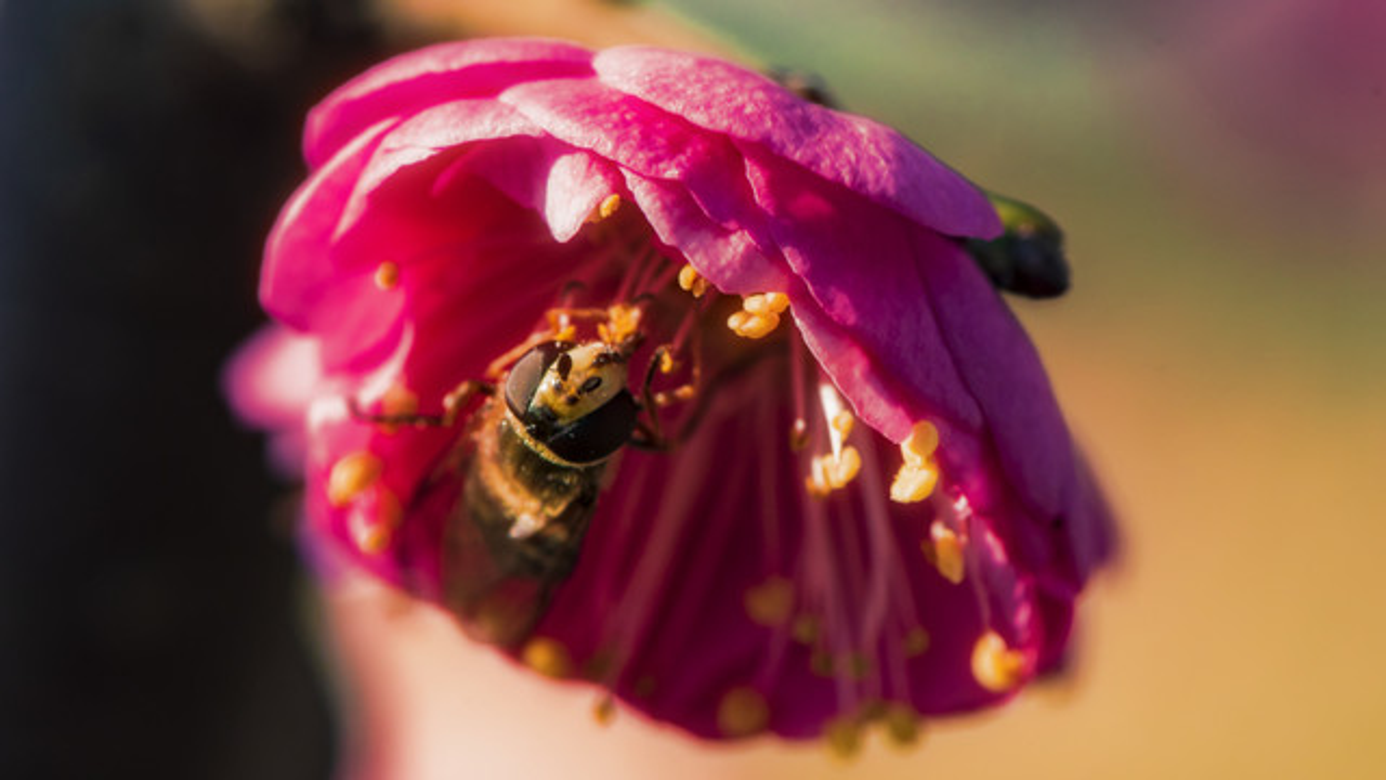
How long is the flower petal at (804, 133), measured along its longest visible side, in inches?

Looks like 0.5 inches.

Measure the flower petal at (804, 133) to the hoverfly at (531, 475), straight line. (in inches)

Around 0.6 inches.

